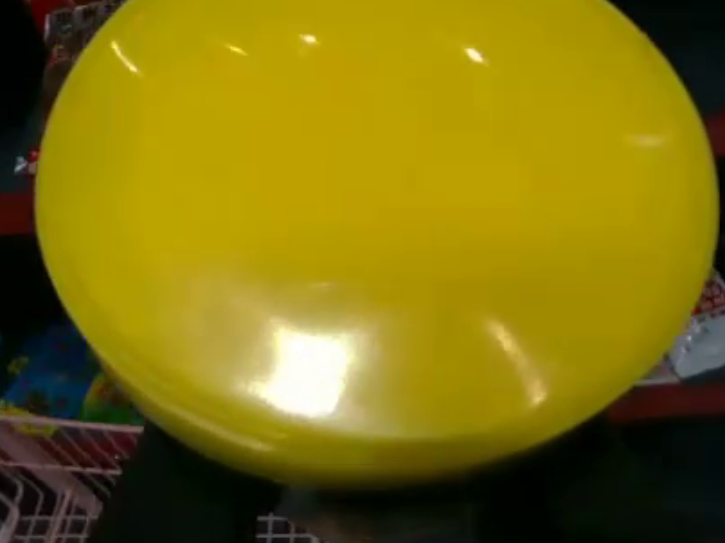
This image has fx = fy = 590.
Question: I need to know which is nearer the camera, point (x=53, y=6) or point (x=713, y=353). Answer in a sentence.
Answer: Between point (x=713, y=353) and point (x=53, y=6), the nearer to the camera turns out to be point (x=53, y=6).

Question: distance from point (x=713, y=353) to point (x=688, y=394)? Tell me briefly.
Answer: The distance separating point (x=713, y=353) and point (x=688, y=394) is roughly 0.070 m.

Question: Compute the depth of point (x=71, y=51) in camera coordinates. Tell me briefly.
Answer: The camera's distance to point (x=71, y=51) comes out to 0.619 m.

